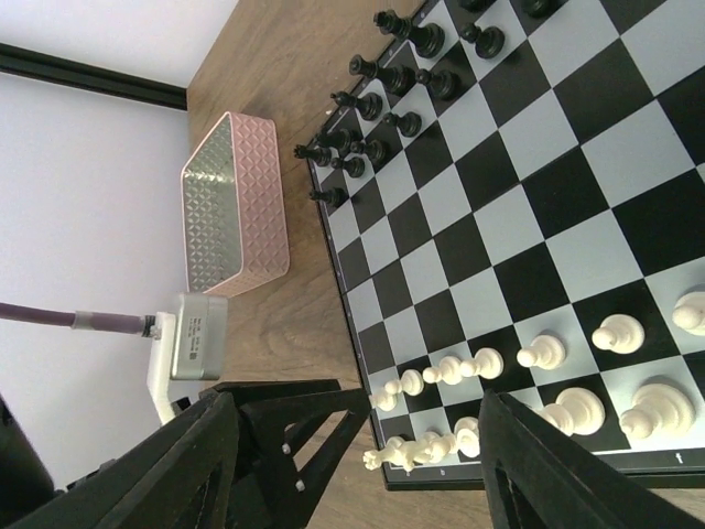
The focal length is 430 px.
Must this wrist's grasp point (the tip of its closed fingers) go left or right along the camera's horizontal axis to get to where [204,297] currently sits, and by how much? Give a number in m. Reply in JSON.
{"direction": "left", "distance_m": 0.072}

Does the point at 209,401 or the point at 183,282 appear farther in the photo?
the point at 183,282

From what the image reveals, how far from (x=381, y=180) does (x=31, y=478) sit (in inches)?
9.51

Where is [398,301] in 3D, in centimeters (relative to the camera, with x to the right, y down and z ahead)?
(3.2, 2.4, 28.4)

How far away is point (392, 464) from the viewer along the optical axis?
0.29m

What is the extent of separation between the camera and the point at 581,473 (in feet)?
0.20

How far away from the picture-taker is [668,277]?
16.4 centimetres

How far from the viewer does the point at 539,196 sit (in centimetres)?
20.6

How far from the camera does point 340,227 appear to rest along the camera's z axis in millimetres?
337

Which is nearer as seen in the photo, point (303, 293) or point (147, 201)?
point (303, 293)

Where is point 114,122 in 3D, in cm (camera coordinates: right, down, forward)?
(-38.9, -23.3, 70.1)

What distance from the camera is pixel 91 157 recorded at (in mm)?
671

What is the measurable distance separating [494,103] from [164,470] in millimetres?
225

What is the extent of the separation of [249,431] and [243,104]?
1.413ft

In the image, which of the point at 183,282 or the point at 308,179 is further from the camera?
the point at 183,282

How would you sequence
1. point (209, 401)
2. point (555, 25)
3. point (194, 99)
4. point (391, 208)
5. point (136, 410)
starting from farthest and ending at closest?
point (194, 99) → point (136, 410) → point (391, 208) → point (555, 25) → point (209, 401)

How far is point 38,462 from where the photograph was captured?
0.17 metres

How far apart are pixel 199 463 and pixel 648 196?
0.18m

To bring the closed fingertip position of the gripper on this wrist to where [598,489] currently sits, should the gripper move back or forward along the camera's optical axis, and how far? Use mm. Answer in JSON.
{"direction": "back", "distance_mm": 39}

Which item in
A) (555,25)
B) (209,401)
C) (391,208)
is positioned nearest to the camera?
(209,401)

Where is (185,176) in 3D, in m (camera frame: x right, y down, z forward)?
(-0.215, -0.114, 0.558)

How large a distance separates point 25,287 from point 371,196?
21.44 inches

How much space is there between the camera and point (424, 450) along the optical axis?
0.25m

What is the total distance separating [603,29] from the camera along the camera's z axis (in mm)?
184

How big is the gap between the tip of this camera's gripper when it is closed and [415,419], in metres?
0.19

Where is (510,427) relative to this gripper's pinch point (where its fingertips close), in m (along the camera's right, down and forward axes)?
(0.029, -0.003, -0.013)

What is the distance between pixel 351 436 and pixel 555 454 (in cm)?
19.4
